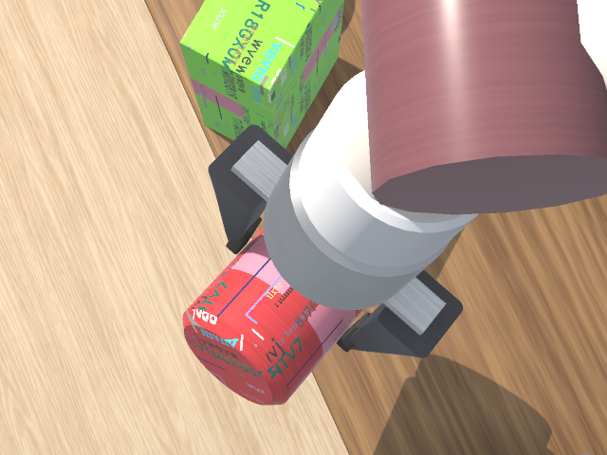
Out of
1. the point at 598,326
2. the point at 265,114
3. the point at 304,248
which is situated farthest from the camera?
the point at 598,326

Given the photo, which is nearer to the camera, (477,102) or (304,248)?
(477,102)

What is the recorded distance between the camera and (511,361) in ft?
2.554

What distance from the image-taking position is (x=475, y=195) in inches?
14.60

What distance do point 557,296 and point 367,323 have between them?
0.917 ft

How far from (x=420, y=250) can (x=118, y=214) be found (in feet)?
4.055

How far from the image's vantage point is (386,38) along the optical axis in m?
0.348

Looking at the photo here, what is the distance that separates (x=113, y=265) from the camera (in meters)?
1.621

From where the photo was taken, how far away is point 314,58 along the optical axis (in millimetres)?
723

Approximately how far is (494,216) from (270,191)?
313mm

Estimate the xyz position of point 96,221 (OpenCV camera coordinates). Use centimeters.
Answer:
(-31.0, -0.9, 163.4)

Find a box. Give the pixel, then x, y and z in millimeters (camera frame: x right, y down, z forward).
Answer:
(261, 62), at (-25, -97, 640)

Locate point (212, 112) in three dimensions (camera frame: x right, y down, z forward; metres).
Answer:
(-0.063, -0.080, 0.760)

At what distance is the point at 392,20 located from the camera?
1.139 feet

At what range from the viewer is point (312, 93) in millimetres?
793

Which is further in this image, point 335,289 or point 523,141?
point 335,289

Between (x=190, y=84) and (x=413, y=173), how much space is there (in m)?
0.504

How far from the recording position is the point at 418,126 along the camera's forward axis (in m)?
0.334
